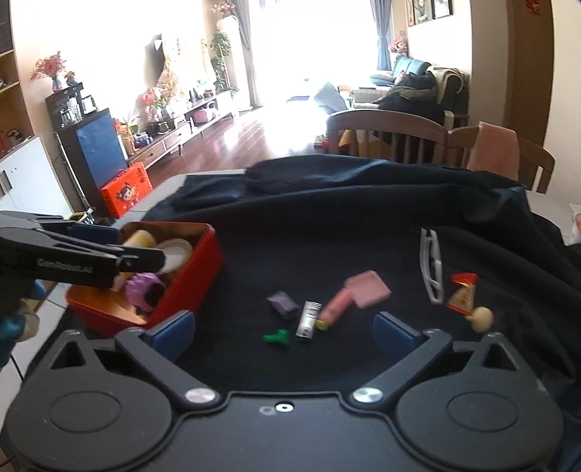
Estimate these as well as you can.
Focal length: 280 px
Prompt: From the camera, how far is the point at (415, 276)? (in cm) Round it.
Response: 35

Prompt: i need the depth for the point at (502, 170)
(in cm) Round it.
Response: 78

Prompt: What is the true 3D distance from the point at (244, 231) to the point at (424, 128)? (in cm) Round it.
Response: 78

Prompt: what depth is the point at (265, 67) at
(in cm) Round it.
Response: 416

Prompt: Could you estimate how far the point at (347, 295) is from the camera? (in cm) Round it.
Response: 33

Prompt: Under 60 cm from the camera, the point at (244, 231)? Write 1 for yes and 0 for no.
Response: 1

